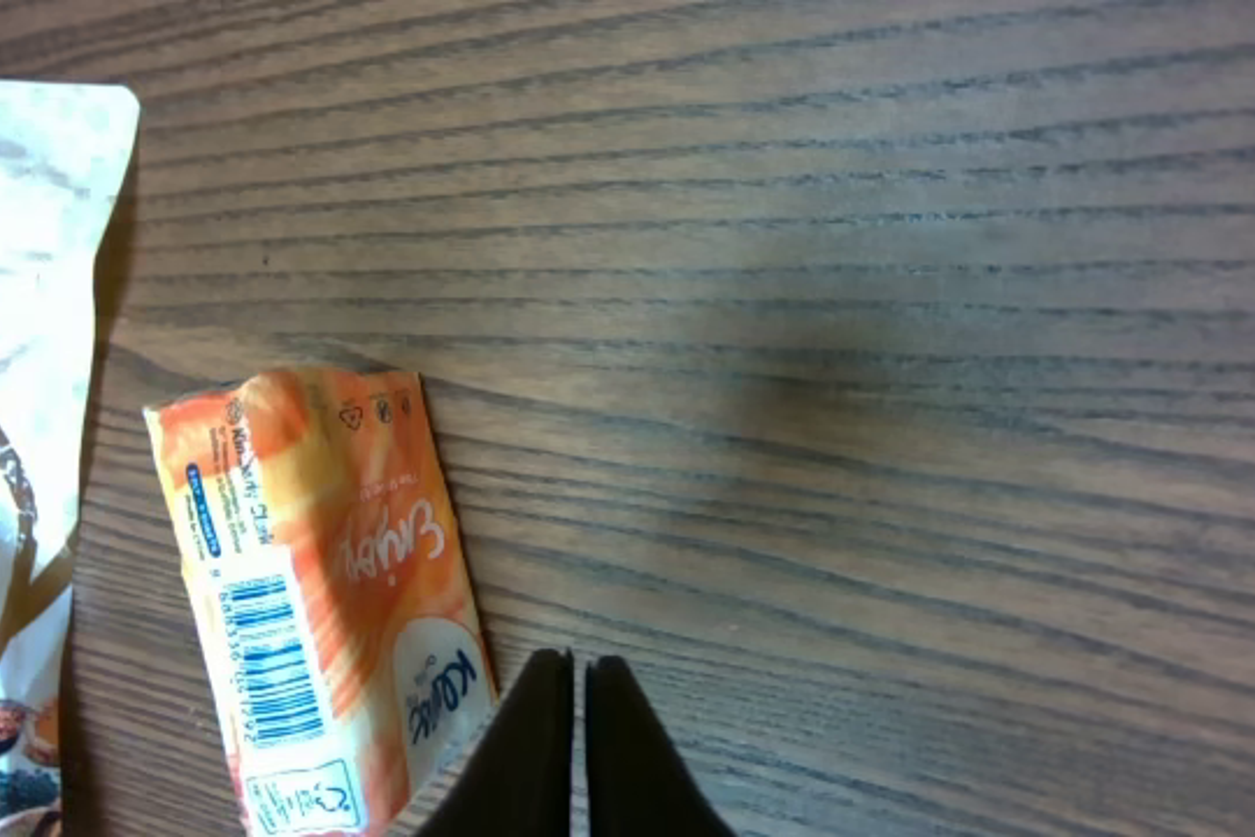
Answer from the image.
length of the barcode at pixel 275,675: 2.7 cm
